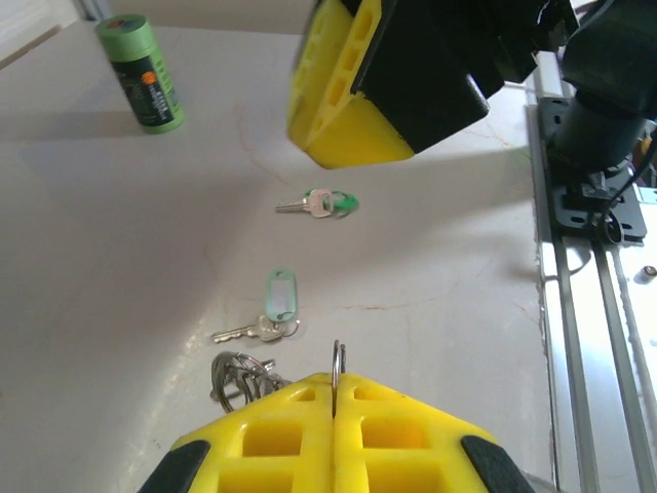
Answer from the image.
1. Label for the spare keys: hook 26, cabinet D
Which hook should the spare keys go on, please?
Hook 26
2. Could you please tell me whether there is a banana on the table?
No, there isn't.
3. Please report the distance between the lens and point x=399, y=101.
The camera is 138 mm from point x=399, y=101.
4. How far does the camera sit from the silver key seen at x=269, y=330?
Estimated at 286 mm.
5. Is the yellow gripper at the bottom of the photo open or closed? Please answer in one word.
Closed
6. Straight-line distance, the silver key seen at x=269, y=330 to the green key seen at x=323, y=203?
127 mm or so.
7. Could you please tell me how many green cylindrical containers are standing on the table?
There is one green cylindrical container.
